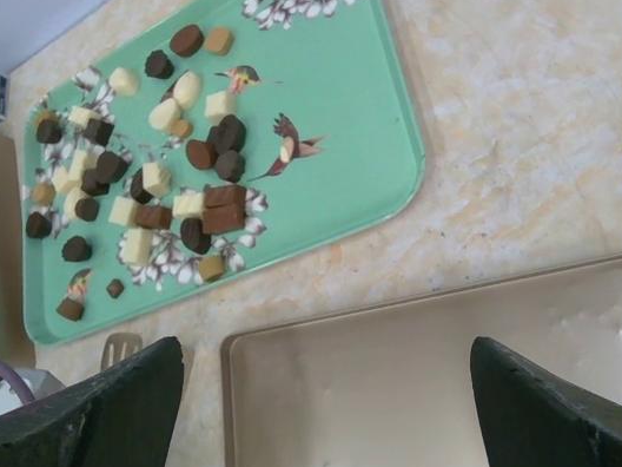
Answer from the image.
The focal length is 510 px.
- Compared with the jaws, is the chocolate @ (196, 241) on the left or the right?
- From the hand's current position, the chocolate @ (196, 241) is to the left.
- Compute the distance along the gripper's forward axis from the finger tips to the tray @ (324, 63).
- Along the tool axis, the tray @ (324, 63) sits beyond the tool tip by 355 mm.
- What lateral offset separates the tray @ (324, 63) from the gripper's fingertips?
- In the left-right direction, the tray @ (324, 63) is displaced from the claw by 9 mm to the left.
- Forward distance along the gripper's pointing direction, fingertips to the chocolate @ (196, 241)?
- Only counting the approach direction, the chocolate @ (196, 241) is forward of the fingertip plane by 238 mm.
